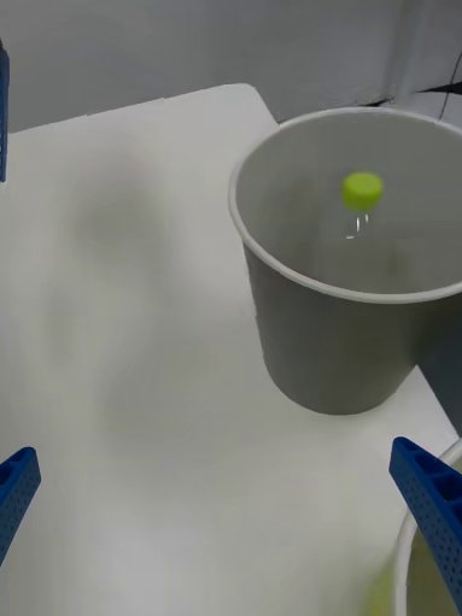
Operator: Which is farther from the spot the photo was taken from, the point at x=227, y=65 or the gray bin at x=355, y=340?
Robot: The point at x=227, y=65
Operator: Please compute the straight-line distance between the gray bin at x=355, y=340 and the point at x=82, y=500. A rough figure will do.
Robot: 304 millimetres
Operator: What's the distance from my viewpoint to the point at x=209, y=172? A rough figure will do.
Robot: 732 millimetres
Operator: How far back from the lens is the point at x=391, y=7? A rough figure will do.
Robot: 1785 millimetres
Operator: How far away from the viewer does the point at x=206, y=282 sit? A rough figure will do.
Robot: 604 millimetres
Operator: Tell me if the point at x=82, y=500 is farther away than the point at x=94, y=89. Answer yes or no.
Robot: No
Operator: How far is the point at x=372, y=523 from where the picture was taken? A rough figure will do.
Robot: 425 millimetres
